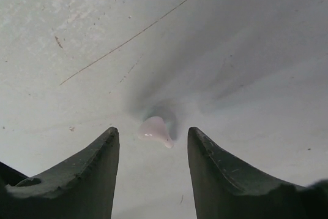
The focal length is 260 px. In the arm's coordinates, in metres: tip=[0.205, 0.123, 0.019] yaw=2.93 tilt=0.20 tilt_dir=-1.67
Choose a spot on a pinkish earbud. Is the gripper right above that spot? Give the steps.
Pinkish earbud: pixel (155, 129)
Spot straight below the gripper: (152, 120)
Offset right in the picture ~ 0.002 m
Offset up in the picture ~ -0.004 m
Picture right, in the arm's axes = (cos(yaw), sin(yaw)) = (cos(2.93), sin(2.93)) = (-0.978, 0.210)
Picture up, in the arm's axes = (-sin(yaw), cos(yaw)) = (-0.210, -0.978)
Move = offset right * picture right + offset up * picture up = 0.002 * (-0.978, 0.210) + (-0.004) * (-0.210, -0.978) = (-0.001, 0.004) m
New position = tip + move = (0.205, 0.123) + (-0.001, 0.004) = (0.204, 0.127) m
Distance to move = sqrt((-0.001)**2 + 0.004**2) = 0.004 m
Lined up (within 0.02 m)? 0.004 < 0.02, so yes
